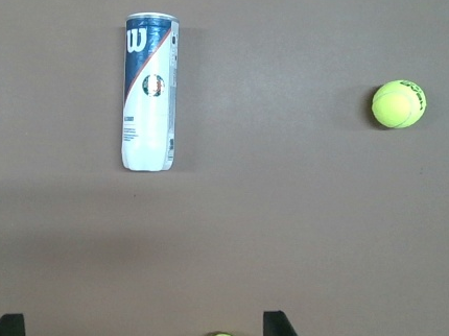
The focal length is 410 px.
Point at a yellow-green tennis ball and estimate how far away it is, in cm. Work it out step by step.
Location: (400, 101)
Edge pixels: (399, 80), (399, 127)
Size in pixels = 127 − 80 = 47 px
Real size ≈ 6.4 cm
Depth = focal length × real size / size in pixels = 410 × 6.4 / 47 = 55.8 cm
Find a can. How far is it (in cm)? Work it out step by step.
Location: (151, 47)
Edge pixels: (147, 171), (152, 12)
Size in pixels = √((152 − 147)² + (171 − 12)²) = 159 px
Real size ≈ 20.9 cm
Depth = focal length × real size / size in pixels = 410 × 20.9 / 159 = 53.9 cm
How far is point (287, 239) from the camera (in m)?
0.623
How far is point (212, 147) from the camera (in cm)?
61.4
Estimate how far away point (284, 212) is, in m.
0.619
